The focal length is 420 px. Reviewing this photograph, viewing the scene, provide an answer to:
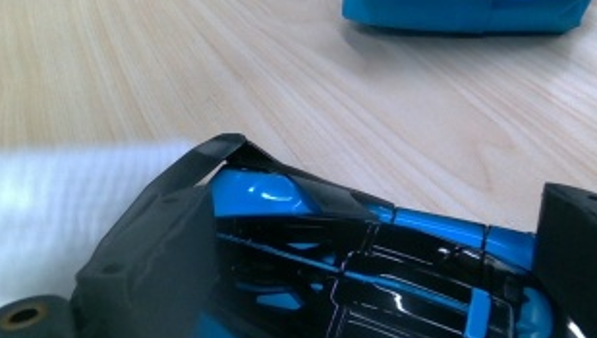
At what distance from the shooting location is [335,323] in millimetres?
73

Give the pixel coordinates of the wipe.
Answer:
[16, 215]

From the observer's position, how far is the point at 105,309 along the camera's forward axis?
6.0 centimetres

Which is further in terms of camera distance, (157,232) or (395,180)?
(395,180)

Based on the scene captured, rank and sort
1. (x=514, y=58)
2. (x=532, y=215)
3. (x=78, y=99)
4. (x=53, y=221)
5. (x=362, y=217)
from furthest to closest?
(x=78, y=99) → (x=514, y=58) → (x=53, y=221) → (x=532, y=215) → (x=362, y=217)

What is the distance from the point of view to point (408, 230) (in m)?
0.091

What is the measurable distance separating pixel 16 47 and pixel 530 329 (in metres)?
0.294

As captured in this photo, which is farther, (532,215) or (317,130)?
(317,130)

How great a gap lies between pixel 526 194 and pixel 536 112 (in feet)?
0.141

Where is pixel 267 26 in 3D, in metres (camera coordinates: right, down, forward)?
(-0.016, -0.078, 0.236)

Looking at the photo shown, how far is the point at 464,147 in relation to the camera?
0.507 feet

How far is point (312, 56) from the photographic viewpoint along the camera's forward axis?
0.209 metres

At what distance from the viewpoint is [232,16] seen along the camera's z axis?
0.248 meters

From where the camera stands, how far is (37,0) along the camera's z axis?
0.300 meters

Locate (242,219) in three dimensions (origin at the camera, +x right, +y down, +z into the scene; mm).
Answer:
(-13, 12, 99)

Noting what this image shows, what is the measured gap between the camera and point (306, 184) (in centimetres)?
10.4

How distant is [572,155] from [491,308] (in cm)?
9.2

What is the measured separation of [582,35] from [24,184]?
0.835ft
